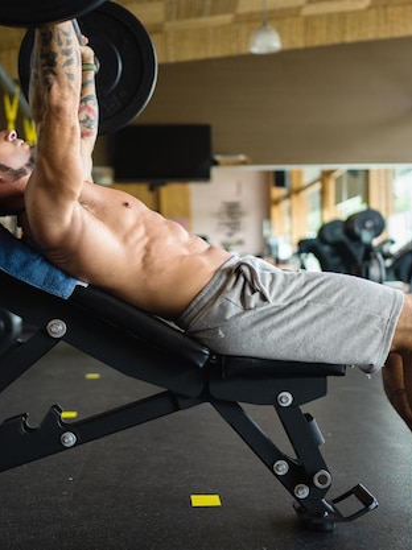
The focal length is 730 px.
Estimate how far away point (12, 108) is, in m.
5.490
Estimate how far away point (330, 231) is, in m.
7.211
